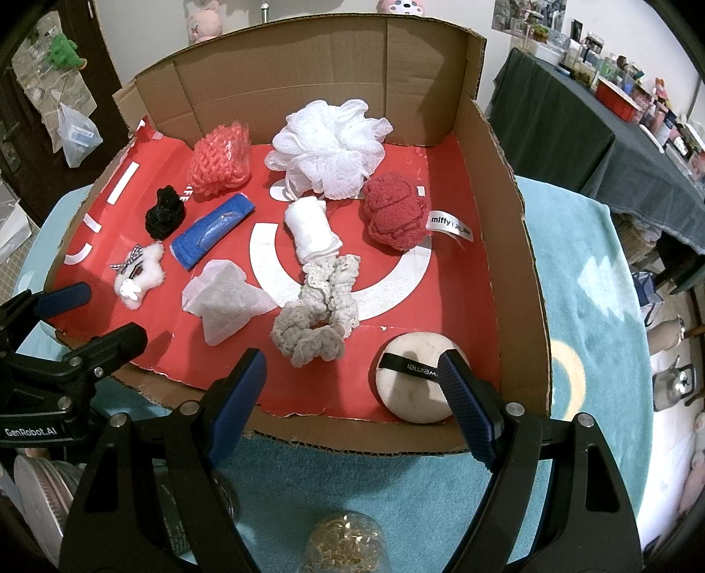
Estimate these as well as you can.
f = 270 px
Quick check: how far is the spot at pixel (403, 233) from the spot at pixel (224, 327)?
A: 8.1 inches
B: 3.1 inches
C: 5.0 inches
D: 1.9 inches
C
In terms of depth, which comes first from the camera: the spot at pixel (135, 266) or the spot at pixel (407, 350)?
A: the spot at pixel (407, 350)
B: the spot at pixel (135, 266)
A
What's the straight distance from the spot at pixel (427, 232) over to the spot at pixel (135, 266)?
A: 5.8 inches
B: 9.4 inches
B
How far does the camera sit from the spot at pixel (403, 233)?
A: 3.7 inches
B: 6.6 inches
B
